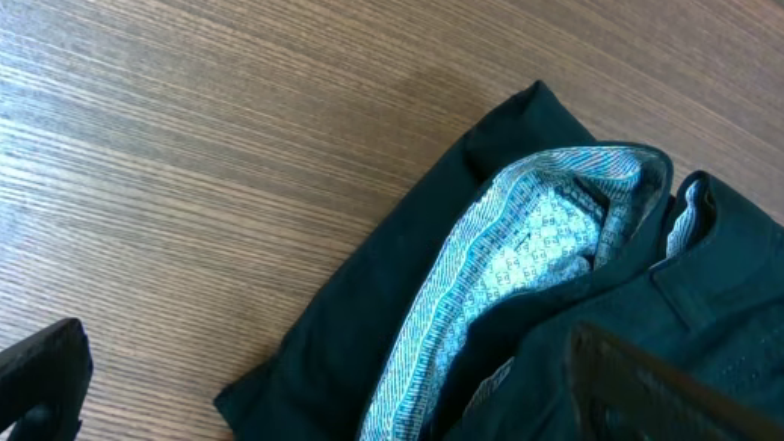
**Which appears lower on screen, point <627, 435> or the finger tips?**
point <627, 435>

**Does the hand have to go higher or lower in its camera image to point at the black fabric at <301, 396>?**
down

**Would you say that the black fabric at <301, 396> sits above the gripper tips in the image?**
no

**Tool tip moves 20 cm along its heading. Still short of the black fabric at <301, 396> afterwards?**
no

